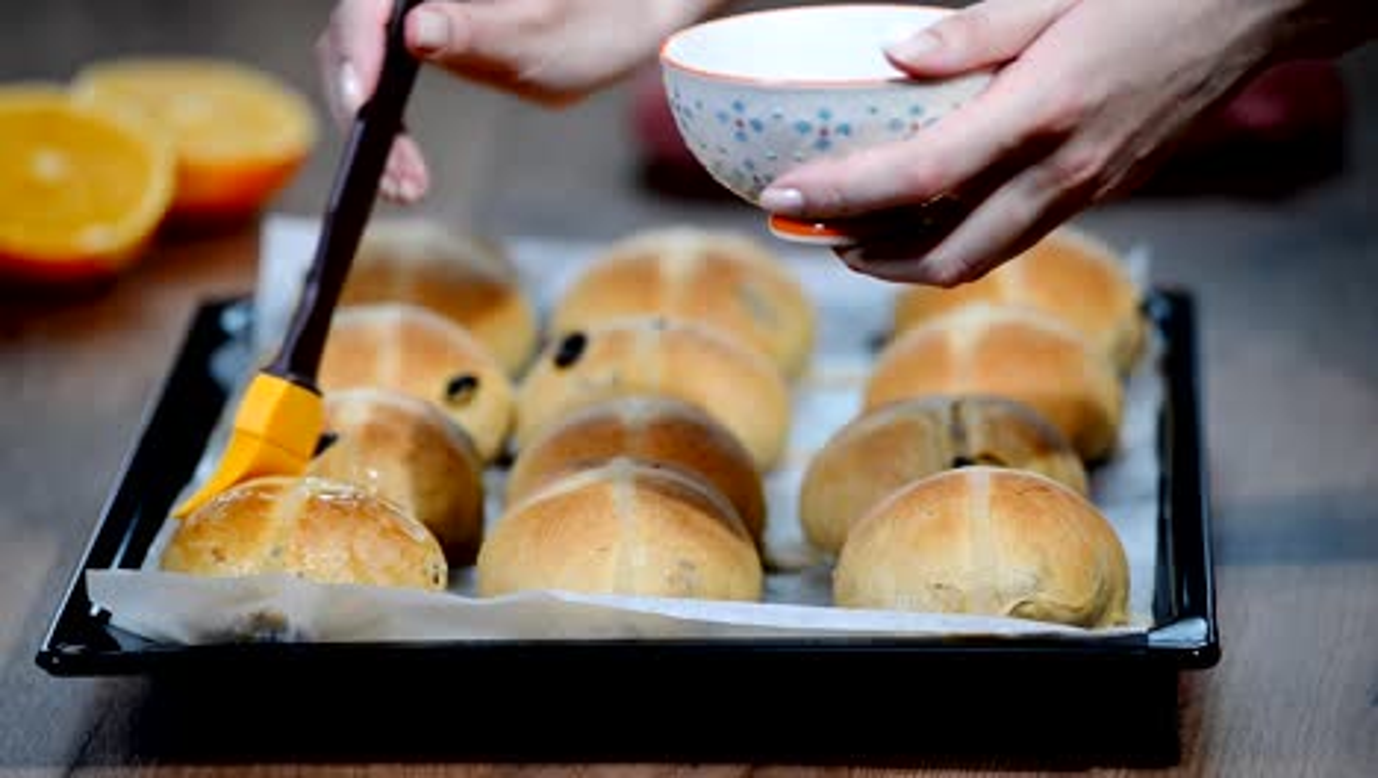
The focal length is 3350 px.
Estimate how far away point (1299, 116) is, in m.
1.29
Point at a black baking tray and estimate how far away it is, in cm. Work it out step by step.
Pixel: (672, 661)
Edge pixels: (72, 582), (1211, 626)
Apparent size = sqrt((1211 - 72)**2 + (626 - 582)**2) = 1140 px
True size ~ 28.7 cm
Depth = focal length * true size / apparent size = 3350 * 28.7 / 1140 = 84.3 cm
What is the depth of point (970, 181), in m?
0.80
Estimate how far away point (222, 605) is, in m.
0.84
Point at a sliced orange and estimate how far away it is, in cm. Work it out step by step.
Pixel: (213, 125)
Edge pixels: (89, 66), (298, 169)
Apparent size = sqrt((298 - 89)**2 + (169 - 66)**2) = 233 px
True size ~ 8.9 cm
Depth = focal length * true size / apparent size = 3350 * 8.9 / 233 = 128.0 cm
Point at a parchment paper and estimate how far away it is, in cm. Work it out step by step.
Pixel: (619, 614)
Edge pixels: (89, 579), (1158, 464)
Apparent size = sqrt((1158 - 89)**2 + (579 - 464)**2) = 1075 px
True size ~ 27.3 cm
Depth = focal length * true size / apparent size = 3350 * 27.3 / 1075 = 85.1 cm
